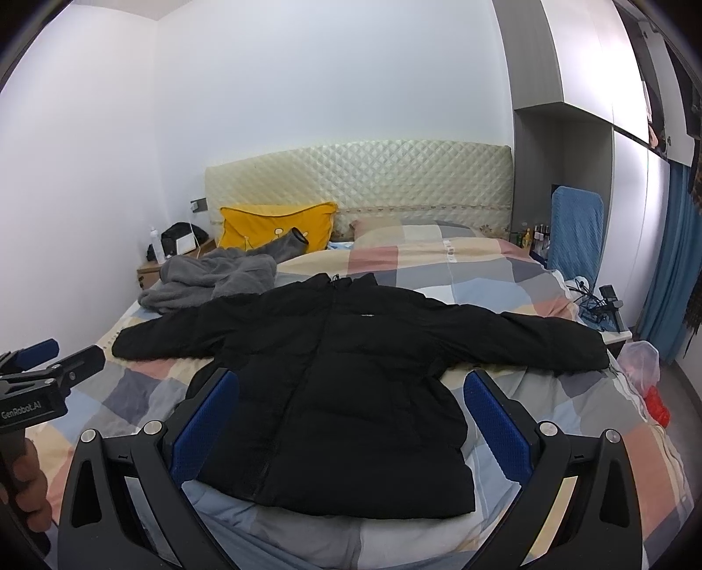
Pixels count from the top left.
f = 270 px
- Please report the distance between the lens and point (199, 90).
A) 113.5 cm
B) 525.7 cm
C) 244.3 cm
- A
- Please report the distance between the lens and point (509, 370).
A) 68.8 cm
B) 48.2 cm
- B
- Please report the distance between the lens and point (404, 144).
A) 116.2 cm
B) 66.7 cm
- A
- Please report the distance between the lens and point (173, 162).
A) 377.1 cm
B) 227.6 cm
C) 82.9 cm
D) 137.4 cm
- D
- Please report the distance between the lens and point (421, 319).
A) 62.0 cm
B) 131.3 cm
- A
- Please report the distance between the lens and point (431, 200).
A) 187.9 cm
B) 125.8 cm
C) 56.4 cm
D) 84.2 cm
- B
